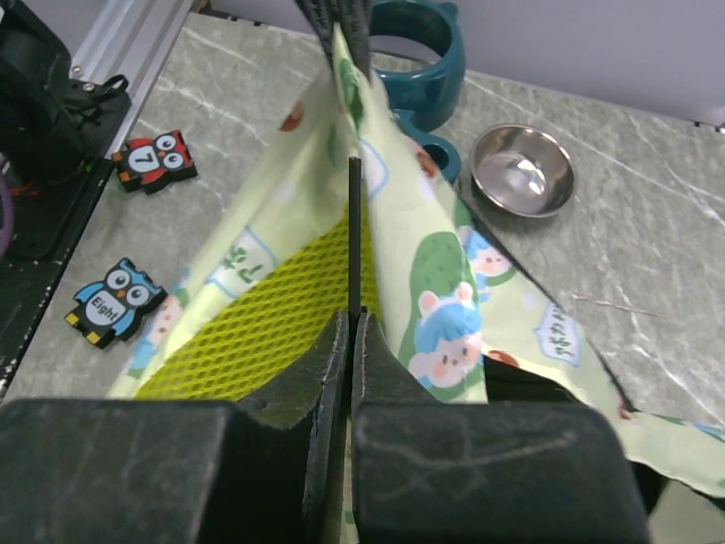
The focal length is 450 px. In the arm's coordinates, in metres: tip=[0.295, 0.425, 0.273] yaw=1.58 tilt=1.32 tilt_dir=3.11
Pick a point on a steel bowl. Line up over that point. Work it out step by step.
Steel bowl: at (523, 170)
Spot straight below the gripper: (355, 324)
Error right in the picture ≈ 0.214 m
Error up in the picture ≈ 0.269 m
Picture right, in the arm's axes = (cos(yaw), sin(yaw)) = (cos(1.58), sin(1.58)) = (-0.009, 1.000)
Picture up, in the arm's axes = (-sin(yaw), cos(yaw)) = (-1.000, -0.009)
Move = error right * picture right + error up * picture up = 0.214 * (-0.009, 1.000) + 0.269 * (-1.000, -0.009) = (-0.271, 0.212) m
New position = tip + move = (0.295, 0.425) + (-0.271, 0.212) = (0.024, 0.637) m
Distance to move = sqrt((-0.271)^2 + 0.212^2) = 0.344 m
Already lined up (within 0.02 m)? 0.344 >= 0.02, so no
